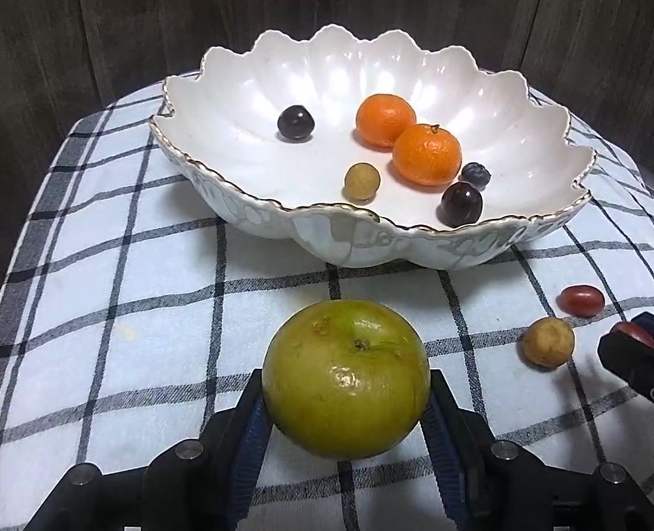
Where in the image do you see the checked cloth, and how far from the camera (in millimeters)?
(103,306), 180 millimeters

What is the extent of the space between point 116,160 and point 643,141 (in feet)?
2.181

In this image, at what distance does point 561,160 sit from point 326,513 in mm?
247

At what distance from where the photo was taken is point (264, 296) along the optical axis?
0.192 m

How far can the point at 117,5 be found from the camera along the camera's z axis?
31.9cm

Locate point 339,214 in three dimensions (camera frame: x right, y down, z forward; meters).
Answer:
(0.004, -0.017, 0.130)

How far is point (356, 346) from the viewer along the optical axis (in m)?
0.094

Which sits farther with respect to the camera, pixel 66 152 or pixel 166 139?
pixel 66 152

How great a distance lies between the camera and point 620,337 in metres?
0.122

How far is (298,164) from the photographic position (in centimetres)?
25.8

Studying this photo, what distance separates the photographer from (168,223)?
22.3cm

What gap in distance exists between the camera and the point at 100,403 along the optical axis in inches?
5.74

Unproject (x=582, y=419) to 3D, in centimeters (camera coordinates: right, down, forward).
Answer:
(12.7, 7.6, 14.7)

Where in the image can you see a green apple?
[347,377]

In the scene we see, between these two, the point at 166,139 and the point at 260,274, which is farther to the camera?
the point at 260,274

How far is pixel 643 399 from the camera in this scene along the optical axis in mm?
149

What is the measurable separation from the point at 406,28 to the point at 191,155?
513 mm

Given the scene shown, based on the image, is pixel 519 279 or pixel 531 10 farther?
pixel 531 10

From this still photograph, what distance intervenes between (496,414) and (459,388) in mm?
22
